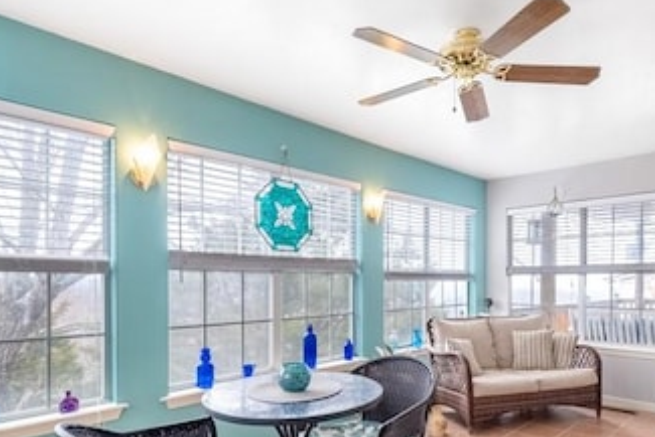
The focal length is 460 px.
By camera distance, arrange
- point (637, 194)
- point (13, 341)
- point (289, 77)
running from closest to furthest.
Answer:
1. point (13, 341)
2. point (289, 77)
3. point (637, 194)

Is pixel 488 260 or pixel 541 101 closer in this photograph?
pixel 541 101

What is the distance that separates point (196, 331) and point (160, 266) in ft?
1.60

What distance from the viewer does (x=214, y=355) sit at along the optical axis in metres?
3.02

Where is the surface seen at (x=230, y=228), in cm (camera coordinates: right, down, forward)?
(-63, 11, 320)

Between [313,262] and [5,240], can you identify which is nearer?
[5,240]

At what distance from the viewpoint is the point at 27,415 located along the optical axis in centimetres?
229

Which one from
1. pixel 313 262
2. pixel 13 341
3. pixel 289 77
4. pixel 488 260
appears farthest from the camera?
pixel 488 260

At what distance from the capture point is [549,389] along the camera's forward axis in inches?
144

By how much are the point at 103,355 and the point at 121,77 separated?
5.01ft

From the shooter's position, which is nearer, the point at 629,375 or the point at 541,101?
the point at 541,101

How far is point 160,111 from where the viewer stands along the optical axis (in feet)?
9.56

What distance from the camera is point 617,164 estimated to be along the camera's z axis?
455cm

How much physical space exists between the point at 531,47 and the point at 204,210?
2.10 metres

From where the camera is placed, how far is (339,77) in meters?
2.95

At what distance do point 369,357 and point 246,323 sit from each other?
4.00 feet

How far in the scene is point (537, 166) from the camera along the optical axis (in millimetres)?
4901

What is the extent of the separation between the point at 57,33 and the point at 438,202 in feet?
11.3

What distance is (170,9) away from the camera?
7.66 ft

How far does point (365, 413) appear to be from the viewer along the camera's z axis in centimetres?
259

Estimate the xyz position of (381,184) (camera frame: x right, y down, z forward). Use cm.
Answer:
(51, -26, 424)

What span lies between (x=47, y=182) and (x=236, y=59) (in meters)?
1.18

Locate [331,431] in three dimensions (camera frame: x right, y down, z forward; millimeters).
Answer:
(25, 1118, 2252)
